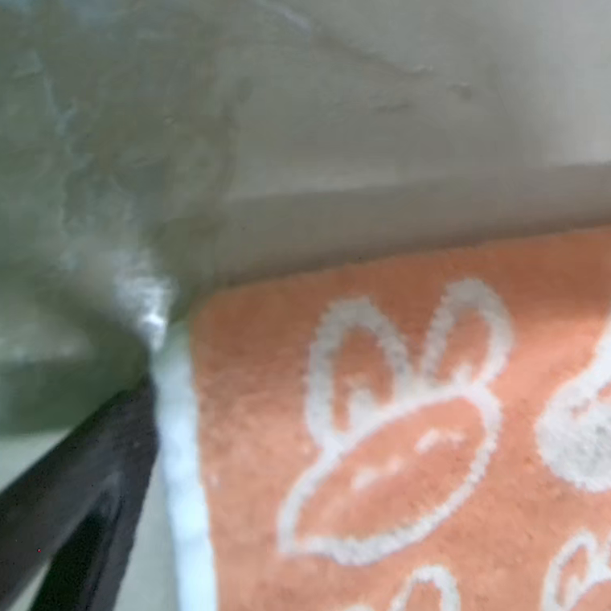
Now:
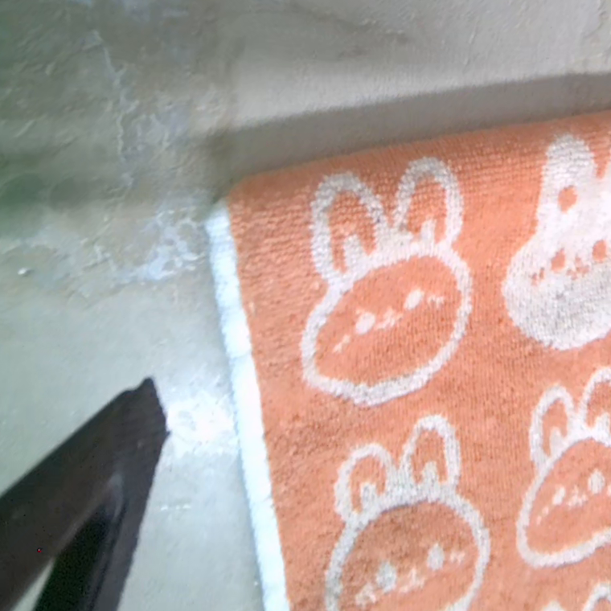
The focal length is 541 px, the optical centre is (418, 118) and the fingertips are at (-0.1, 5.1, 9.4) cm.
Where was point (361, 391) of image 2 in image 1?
[348, 548]
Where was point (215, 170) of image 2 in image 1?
[194, 253]
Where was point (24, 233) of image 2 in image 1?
out of view
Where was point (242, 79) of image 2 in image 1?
[243, 134]
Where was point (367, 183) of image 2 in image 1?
[390, 317]
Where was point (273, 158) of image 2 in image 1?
[272, 253]
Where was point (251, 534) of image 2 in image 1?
out of view
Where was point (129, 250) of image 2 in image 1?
[65, 358]
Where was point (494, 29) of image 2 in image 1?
[580, 89]
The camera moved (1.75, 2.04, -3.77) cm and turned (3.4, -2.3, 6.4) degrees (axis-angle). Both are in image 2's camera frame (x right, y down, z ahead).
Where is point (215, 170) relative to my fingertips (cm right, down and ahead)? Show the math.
Same point in image 1: (194, 253)
Lens distortion: small
Without the rotation = (194, 253) rotated by (-3.4, 2.3, -6.4) degrees = (233, 308)
Shift in y = 308 - 170 = 138 px
Pixels from centre = 308 - 118 = 190 px
Depth = (focal length * move down - pixels from centre * move ahead) / shift = (541 * 2.04 - 190 * (-3.77)) / 138 = (1103.64 - (-716.3)) / 138 = 1819.94 / 138 = 13.2 cm
Right of the camera = (x - centre x) * depth / focal length = (215 - 418) * 13.2 / 541 = -5.0 cm
Down from the camera = (y - centre y) * depth / focal length = (170 - 118) * 13.2 / 541 = 1.3 cm
Offset = (right, down, depth) - fingertips = (-5.0, 1.3, 13.2) - (-0.1, 5.1, 9.4) = (-4.9, -3.8, 3.8) cm
Is that point where the fingertips would close? no
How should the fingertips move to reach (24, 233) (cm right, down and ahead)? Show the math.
Same point in image 1: out of view, so can't triangulate
Depth by eye: about 12.4 cm
Right of the camera = (x - centre x) * depth / focal length = (24 - 418) * 12.4 / 541 = -9.0 cm
Down from the camera = (y - centre y) * depth / focal length = (233 - 118) * 12.4 / 541 = 2.6 cm
Offset = (right, down, depth) - fingertips = (-9.0, 2.6, 12.4) - (-0.1, 5.1, 9.4) = (-8.9, -2.5, 3.0) cm
Is that point where the fingertips would close? no
